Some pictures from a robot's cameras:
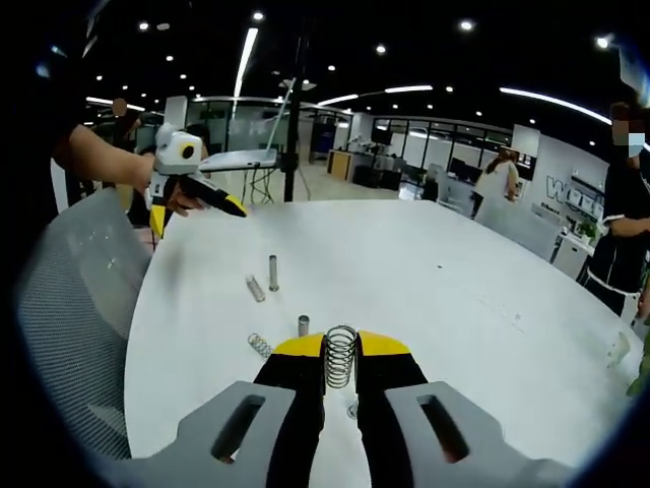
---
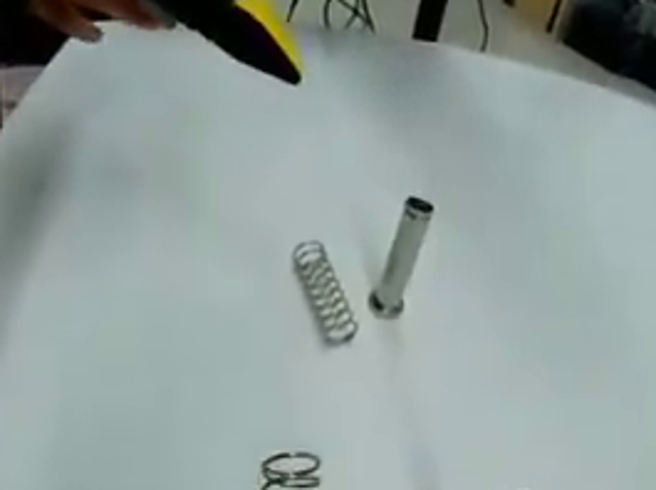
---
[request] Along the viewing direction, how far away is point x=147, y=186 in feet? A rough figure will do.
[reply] 1
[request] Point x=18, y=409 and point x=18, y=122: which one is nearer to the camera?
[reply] point x=18, y=409
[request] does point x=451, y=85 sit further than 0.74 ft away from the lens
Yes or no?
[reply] yes
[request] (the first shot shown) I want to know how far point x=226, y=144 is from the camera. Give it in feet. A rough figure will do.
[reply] 16
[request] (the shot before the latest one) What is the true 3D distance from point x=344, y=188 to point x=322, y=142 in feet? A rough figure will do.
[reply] 6
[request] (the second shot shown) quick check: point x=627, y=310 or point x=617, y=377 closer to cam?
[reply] point x=617, y=377
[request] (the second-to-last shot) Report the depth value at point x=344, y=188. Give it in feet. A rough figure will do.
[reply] 15
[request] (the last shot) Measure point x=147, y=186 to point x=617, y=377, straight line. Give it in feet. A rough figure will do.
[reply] 1
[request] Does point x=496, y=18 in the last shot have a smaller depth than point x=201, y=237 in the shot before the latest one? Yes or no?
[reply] no
